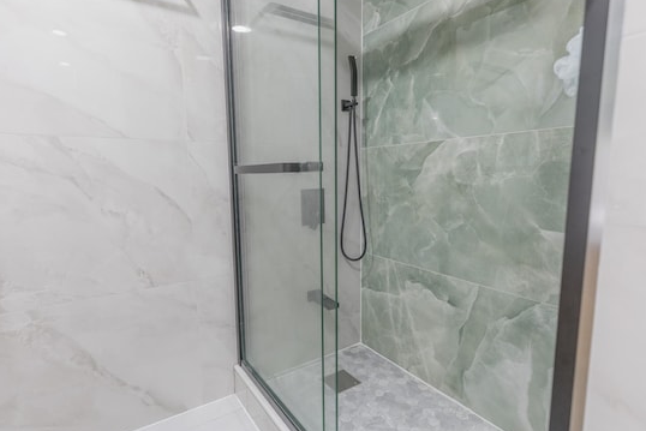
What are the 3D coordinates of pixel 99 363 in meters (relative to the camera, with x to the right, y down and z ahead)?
(-0.84, 0.56, 1.29)

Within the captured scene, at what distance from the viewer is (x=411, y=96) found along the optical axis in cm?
160

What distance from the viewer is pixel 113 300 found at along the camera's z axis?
130cm

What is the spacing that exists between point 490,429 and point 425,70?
4.96ft

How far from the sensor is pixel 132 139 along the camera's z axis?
129 centimetres

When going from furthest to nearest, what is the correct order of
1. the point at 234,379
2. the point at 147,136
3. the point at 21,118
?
the point at 234,379, the point at 147,136, the point at 21,118

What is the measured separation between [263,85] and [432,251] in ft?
3.30

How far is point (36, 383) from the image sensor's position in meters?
1.19

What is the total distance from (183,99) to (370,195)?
3.35ft

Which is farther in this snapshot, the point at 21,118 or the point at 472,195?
the point at 472,195

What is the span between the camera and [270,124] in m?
1.26

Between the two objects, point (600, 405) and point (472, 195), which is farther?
point (472, 195)

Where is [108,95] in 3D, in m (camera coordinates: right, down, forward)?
(-0.77, -0.43, 1.24)

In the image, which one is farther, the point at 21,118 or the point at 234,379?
the point at 234,379

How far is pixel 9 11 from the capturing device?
1067 mm

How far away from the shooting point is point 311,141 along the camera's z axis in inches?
39.7

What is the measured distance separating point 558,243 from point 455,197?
41 centimetres

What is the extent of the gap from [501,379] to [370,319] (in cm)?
74

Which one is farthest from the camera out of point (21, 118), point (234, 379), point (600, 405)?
point (234, 379)

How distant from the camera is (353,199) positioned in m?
1.91

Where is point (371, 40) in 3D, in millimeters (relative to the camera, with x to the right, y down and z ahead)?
(249, -899, 1785)

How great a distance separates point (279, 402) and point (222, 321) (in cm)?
44

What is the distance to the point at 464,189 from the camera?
1420mm
